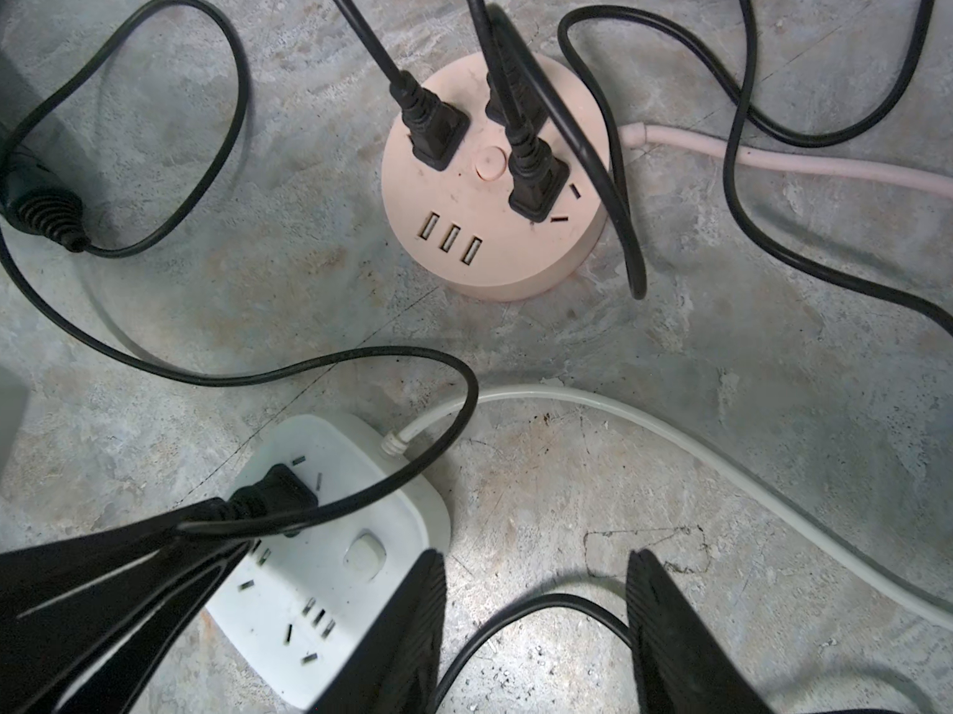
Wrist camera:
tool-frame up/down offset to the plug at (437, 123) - up 8.5 cm
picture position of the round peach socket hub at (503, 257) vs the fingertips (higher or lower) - higher
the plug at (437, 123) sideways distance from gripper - left 4.0 cm
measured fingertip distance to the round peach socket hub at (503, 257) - 12.4 cm
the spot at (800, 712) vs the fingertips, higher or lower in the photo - lower
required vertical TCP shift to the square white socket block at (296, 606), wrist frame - down 9.0 cm
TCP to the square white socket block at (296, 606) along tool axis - 5.0 cm
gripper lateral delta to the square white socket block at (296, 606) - left 10.1 cm
